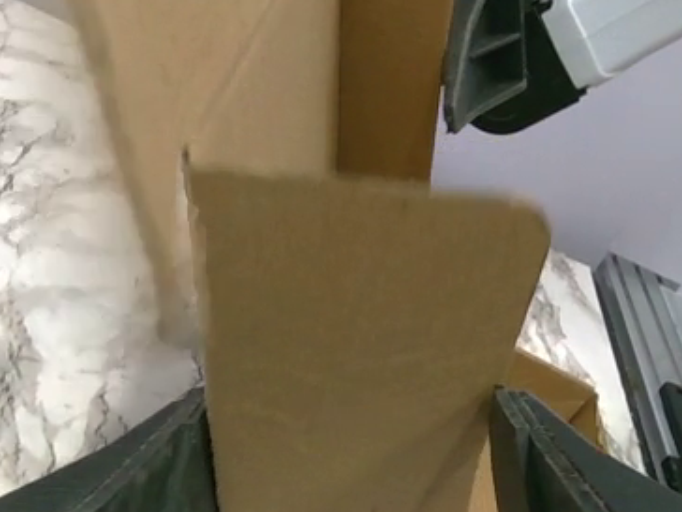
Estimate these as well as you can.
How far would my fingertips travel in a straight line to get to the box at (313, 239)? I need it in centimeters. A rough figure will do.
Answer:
5
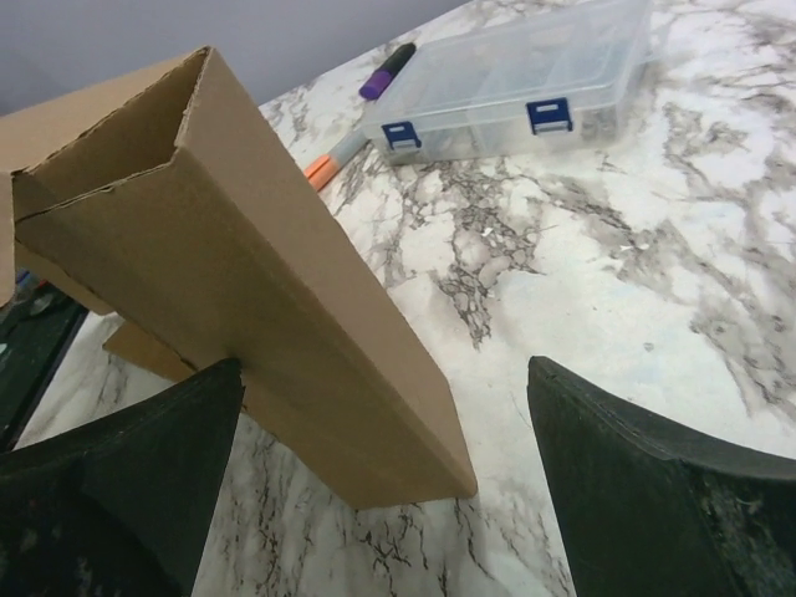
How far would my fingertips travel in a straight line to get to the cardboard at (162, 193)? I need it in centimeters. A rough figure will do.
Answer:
8
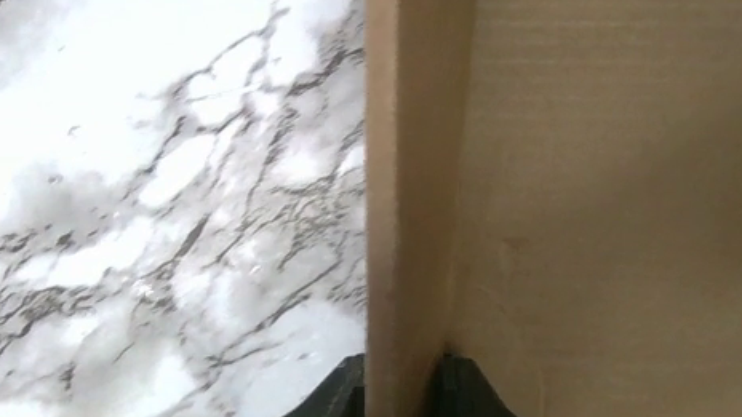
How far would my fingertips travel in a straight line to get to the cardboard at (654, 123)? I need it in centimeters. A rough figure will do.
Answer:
8
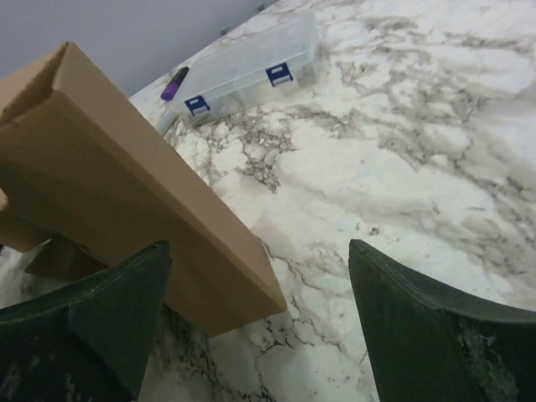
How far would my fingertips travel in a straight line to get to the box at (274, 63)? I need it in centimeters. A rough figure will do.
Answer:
30
